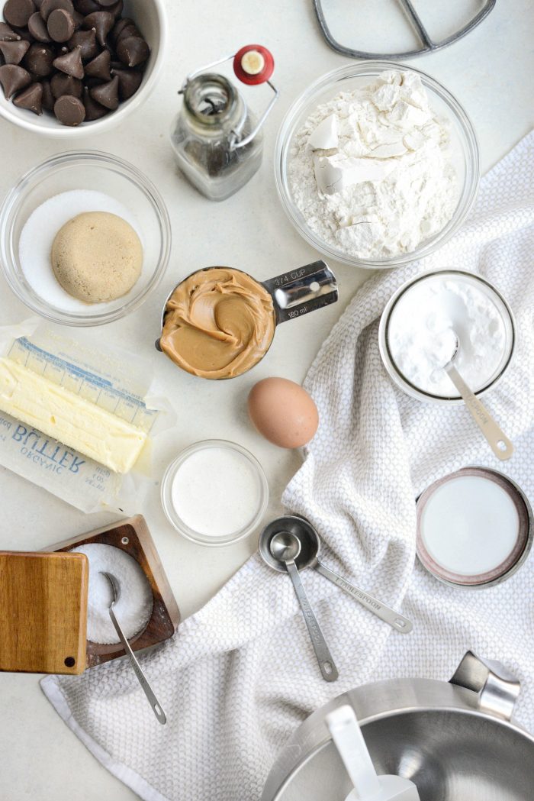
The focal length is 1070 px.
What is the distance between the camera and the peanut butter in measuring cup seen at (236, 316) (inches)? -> 29.1
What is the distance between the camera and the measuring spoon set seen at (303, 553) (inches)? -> 30.9
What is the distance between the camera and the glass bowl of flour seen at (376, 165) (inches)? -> 28.7
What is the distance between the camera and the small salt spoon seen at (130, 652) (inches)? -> 30.0
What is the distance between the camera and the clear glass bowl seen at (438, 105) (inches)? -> 30.8
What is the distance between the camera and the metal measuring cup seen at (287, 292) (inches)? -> 29.7
